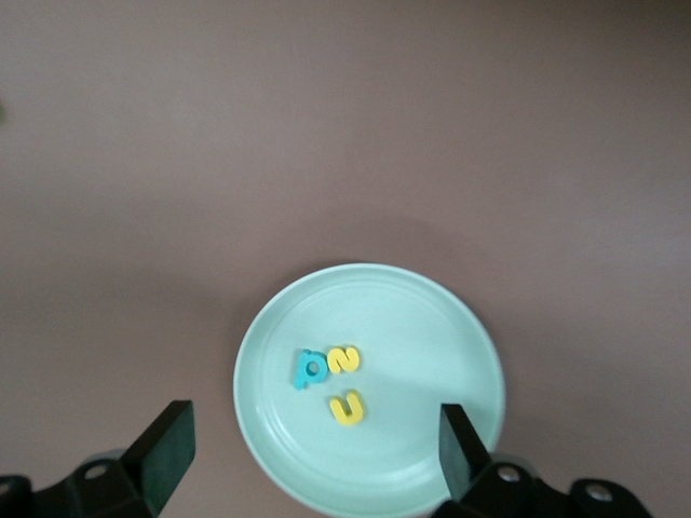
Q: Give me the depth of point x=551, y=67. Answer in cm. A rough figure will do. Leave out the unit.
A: 30
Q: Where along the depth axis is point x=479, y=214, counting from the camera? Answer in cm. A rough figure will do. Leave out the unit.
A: 32
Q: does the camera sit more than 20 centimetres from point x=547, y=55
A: Yes.
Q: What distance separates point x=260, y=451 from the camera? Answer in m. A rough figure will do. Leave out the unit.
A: 0.33
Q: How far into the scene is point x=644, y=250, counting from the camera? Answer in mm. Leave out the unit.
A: 309
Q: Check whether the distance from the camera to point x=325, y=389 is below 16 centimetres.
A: No.
